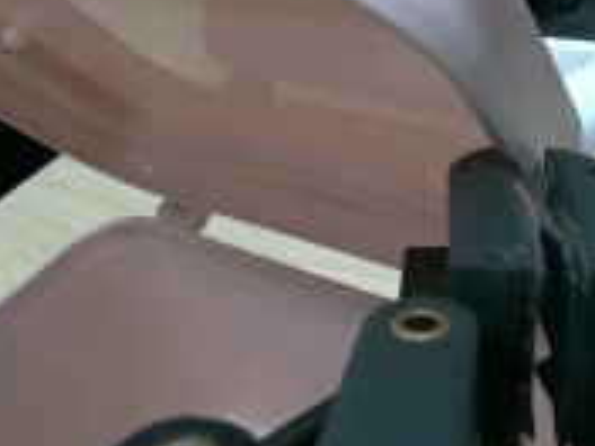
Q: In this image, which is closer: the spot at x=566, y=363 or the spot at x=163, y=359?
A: the spot at x=566, y=363
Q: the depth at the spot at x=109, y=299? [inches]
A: 12.3 inches
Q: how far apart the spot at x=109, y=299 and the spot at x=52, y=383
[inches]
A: 1.4 inches
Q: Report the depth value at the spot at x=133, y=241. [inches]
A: 12.1 inches
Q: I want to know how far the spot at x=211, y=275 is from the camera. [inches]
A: 11.5 inches
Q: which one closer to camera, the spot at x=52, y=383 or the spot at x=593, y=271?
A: the spot at x=593, y=271
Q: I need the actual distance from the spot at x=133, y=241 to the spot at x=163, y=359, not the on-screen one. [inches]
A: 2.1 inches
